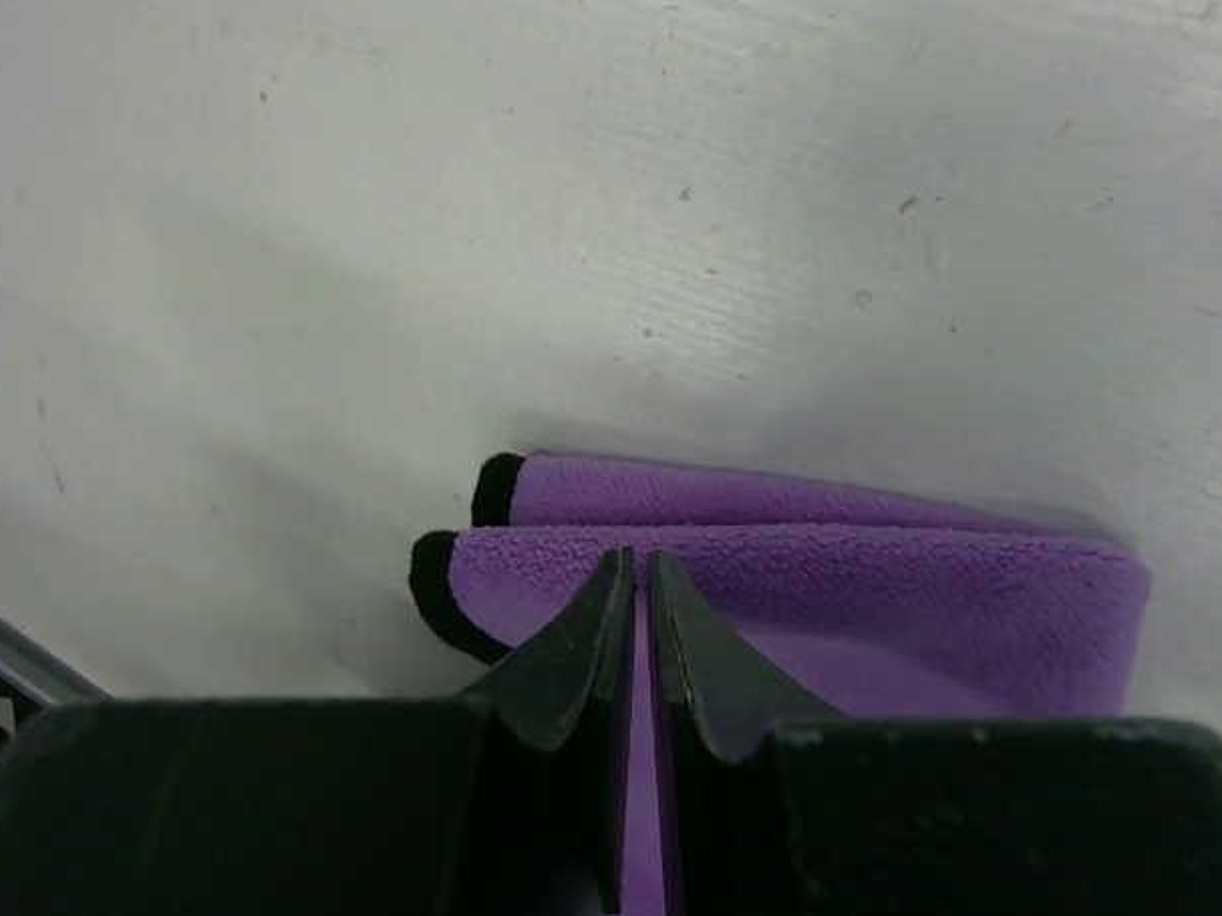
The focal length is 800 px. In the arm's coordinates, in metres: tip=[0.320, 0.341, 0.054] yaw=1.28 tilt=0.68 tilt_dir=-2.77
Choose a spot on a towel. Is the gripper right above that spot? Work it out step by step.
Towel: at (892, 582)
Going straight down, the gripper lands at: (704, 509)
Gap right in the picture ≈ 0.043 m
Gap up in the picture ≈ -0.006 m
Picture right, in the arm's axes = (cos(yaw), sin(yaw)) = (cos(1.28), sin(1.28)) = (0.287, 0.958)
Picture up, in the arm's axes = (-sin(yaw), cos(yaw)) = (-0.958, 0.287)
Move = gap right · picture right + gap up · picture up = 0.043 · (0.287, 0.958) + (-0.006) · (-0.958, 0.287) = (0.018, 0.039) m
Target = tip + move = (0.320, 0.341) + (0.018, 0.039) = (0.338, 0.380) m
Length of the move = √(0.018² + 0.039²) = 0.043 m
Lined up (within 0.02 m)? 0.043 ≥ 0.02, so no
